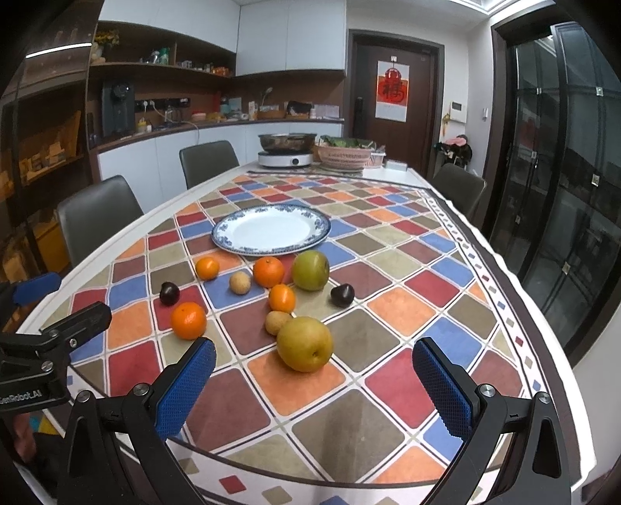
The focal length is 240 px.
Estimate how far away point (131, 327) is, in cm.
22.4
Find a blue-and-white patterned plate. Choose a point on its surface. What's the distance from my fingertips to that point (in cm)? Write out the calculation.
Where the fingertips would meet: pixel (316, 333), depth ≈ 12.9 cm
Blue-and-white patterned plate: pixel (281, 228), depth ≈ 44.2 cm
Forward = object depth − fingertip depth = 44.2 − 12.9 = 31.3 cm
Right of the fingertips ≈ -6.2 cm
Down from the fingertips ≈ -10.9 cm
Straight-line distance = √(forward² + right² + down²) = √(31.3² + (-6.2)² + (-10.9)²) = 33.7 cm
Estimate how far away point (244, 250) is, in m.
0.35
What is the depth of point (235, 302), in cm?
27.7
